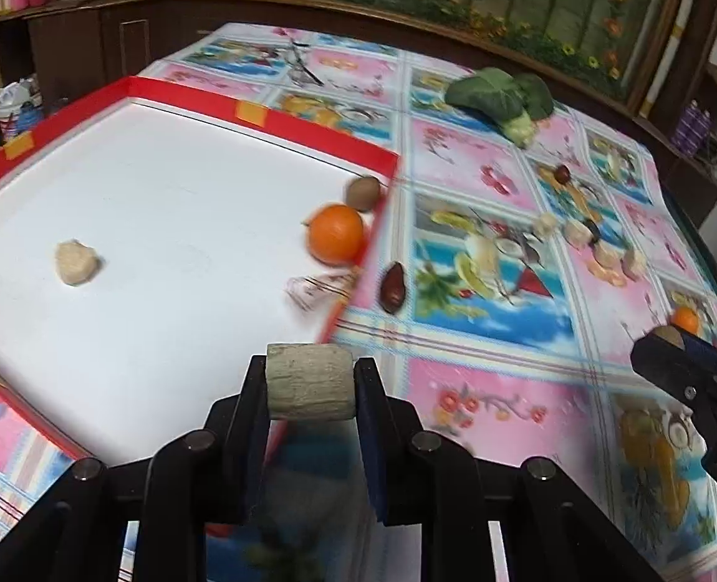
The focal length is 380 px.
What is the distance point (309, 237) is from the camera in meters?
0.199

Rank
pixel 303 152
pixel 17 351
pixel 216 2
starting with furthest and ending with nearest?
1. pixel 216 2
2. pixel 303 152
3. pixel 17 351

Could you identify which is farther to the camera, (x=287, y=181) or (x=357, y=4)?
(x=357, y=4)

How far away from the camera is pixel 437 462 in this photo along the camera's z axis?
0.235ft

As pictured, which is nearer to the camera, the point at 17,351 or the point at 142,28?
the point at 17,351

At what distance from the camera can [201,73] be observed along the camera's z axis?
13.75 inches

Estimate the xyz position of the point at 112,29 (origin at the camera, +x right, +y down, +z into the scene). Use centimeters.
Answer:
(-80.9, -88.7, 87.5)

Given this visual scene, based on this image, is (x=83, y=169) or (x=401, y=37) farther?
(x=401, y=37)

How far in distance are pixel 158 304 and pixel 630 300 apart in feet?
1.138

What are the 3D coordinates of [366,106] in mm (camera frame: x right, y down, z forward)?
(13, -195, 375)

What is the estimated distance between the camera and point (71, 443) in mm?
106

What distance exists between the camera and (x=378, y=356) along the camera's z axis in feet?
0.611

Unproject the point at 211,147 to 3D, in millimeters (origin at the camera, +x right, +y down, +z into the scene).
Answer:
(-106, -106, 254)

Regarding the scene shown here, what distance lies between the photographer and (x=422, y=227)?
260 mm

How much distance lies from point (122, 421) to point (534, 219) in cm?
32.4

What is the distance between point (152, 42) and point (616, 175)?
4.653ft

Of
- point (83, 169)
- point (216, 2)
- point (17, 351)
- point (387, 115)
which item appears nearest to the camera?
point (17, 351)

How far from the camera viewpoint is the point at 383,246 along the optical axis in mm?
237

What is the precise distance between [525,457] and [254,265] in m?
0.170

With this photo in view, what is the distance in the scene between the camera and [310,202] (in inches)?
9.41

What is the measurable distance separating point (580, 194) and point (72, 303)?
0.465 m

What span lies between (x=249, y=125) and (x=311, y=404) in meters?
0.244

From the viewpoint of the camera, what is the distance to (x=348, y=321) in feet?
0.643
